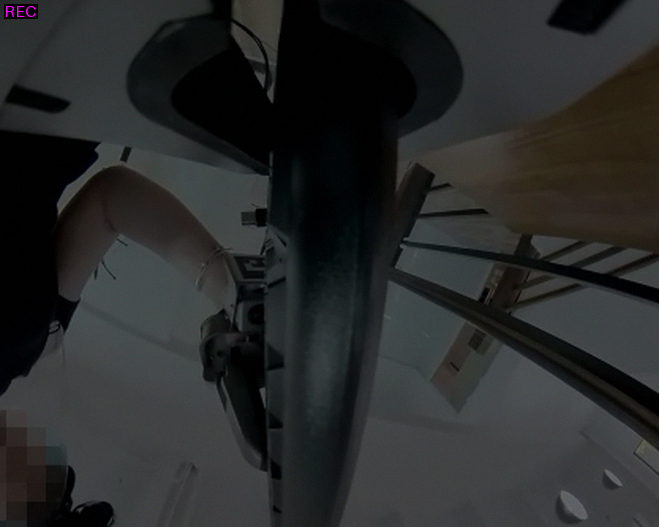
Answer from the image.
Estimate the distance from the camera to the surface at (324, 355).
It's 0.07 m away.
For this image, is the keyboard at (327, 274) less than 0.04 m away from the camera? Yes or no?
No
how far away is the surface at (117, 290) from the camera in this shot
Approximately 1.43 m.
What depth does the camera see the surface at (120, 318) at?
I'd estimate 1.44 m.
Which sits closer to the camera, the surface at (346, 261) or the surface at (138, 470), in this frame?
Going with the surface at (346, 261).
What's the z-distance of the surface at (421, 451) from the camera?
I'd say 2.09 m.
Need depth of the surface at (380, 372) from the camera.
Looks like 3.64 m.
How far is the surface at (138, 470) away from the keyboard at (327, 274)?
They're about 2.80 m apart.
